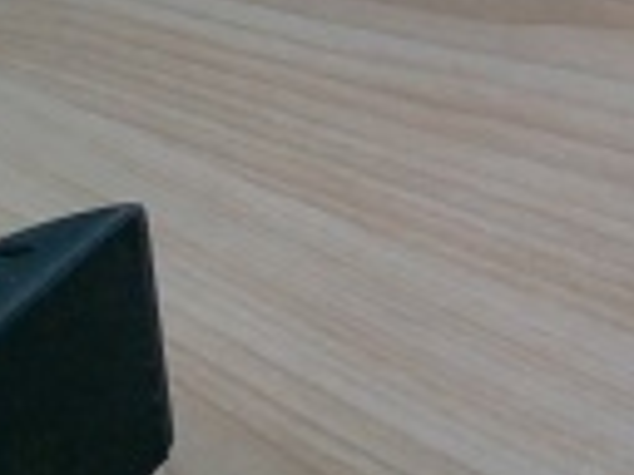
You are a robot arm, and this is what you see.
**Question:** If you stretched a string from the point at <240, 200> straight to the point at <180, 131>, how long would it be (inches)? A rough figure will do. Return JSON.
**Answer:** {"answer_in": 1}

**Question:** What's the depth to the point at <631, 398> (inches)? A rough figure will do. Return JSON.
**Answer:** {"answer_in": 7}

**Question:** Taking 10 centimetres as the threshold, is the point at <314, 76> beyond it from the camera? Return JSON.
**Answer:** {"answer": true}

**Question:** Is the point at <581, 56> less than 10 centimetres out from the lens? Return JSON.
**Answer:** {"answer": false}

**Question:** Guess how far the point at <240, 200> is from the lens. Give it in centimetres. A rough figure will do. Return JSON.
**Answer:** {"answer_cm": 22}

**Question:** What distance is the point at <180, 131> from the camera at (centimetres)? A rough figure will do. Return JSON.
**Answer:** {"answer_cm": 23}

